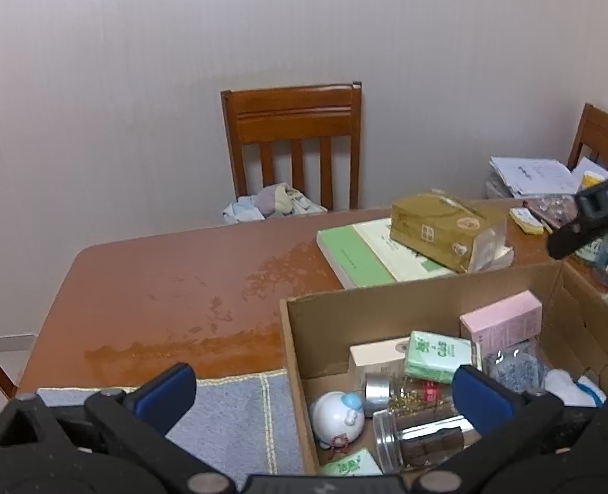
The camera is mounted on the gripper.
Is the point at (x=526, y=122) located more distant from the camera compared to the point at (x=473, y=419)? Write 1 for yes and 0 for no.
1
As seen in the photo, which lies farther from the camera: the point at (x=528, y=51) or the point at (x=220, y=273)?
the point at (x=528, y=51)
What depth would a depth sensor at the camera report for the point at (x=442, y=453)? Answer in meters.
0.256 m
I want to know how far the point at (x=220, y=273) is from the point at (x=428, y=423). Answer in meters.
0.353 m
